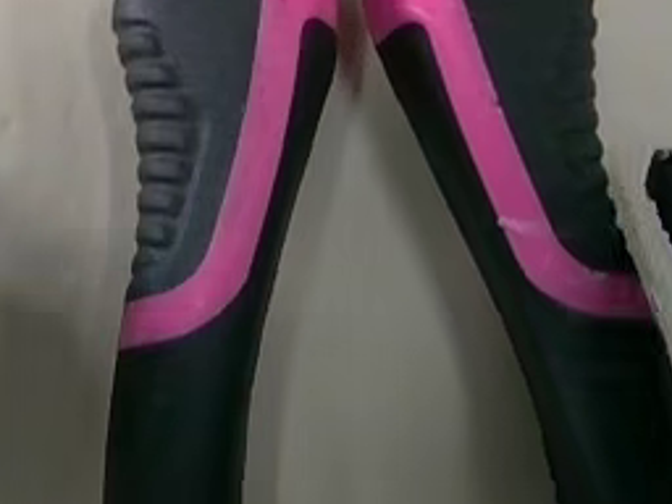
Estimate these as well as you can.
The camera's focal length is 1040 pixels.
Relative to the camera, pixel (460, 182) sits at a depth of 101 millimetres.
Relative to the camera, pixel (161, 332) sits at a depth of 94 millimetres.
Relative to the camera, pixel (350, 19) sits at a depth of 116 millimetres.
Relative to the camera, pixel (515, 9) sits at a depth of 101 millimetres.
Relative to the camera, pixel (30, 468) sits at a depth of 108 millimetres.
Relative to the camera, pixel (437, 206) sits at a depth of 117 millimetres.
